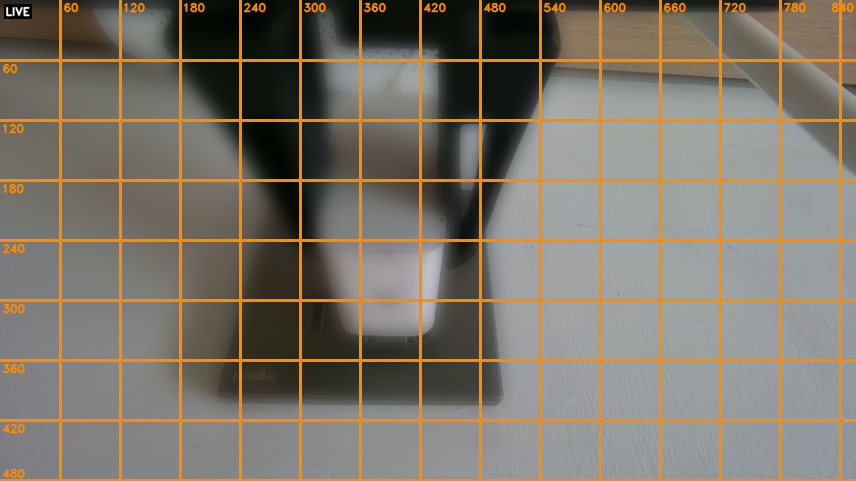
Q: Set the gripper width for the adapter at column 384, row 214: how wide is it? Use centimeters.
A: In reality, the adapter at column 384, row 214 is 2.9 centimeters wide.
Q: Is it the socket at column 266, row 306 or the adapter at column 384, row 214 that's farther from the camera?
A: Of the socket at column 266, row 306 and the adapter at column 384, row 214, the one sitting further away is the socket.
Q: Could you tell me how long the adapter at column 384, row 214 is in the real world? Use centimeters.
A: The actual length of the adapter at column 384, row 214 is close to 7.2 centimeters.
